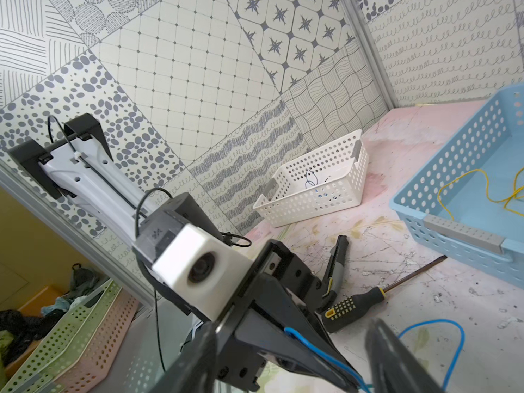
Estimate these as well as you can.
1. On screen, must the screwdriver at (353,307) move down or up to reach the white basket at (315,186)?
Up
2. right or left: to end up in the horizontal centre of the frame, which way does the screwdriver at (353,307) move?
Left
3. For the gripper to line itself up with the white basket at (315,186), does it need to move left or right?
Right
